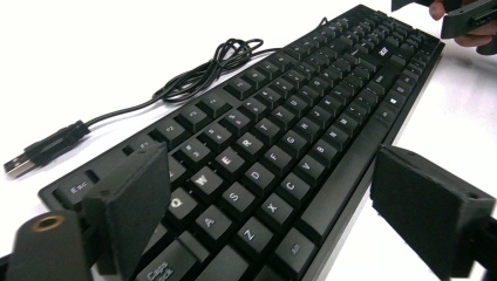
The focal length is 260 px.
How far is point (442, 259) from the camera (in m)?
0.065
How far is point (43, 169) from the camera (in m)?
0.150
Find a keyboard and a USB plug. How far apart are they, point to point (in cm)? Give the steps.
Keyboard: pixel (273, 139), depth ≈ 17.0 cm
USB plug: pixel (52, 146), depth ≈ 14.9 cm
Difference across the image ≈ 13.3 cm
Depth difference = 17.0 − 14.9 = 2.1 cm
Distance = √(difference across the image² + depth difference²) = √(13.3² + 2.1²) = 13.5 cm
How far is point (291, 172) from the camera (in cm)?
15.3
